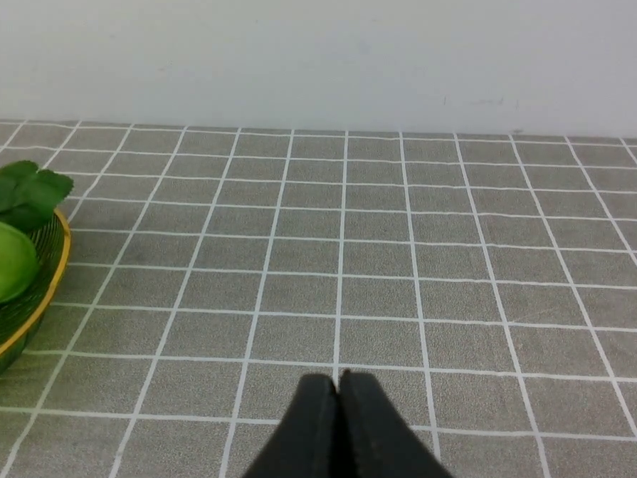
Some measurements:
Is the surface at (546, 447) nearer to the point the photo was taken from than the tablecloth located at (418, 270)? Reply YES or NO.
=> YES
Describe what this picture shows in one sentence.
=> A dark grey surface with a grid of white lines stretches back to a pale wall, with a yellow-rimmed basket holding green items at the left edge and a black gripper at the bottom.
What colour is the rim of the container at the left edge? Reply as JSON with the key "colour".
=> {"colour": "yellow"}
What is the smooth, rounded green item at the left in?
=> in a basket
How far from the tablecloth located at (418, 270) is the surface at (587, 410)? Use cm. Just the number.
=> 13
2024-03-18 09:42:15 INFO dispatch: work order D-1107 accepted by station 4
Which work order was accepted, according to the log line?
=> D-1107
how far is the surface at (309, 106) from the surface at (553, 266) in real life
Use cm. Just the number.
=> 27
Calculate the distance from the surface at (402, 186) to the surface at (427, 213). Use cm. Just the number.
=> 4
